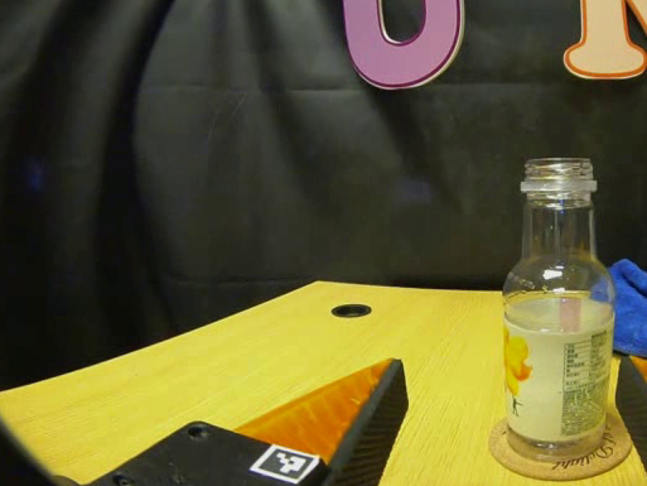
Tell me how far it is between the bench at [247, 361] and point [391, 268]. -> 11.7 in
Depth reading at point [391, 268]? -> 23.4 in
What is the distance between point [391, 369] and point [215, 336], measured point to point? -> 13.6 in
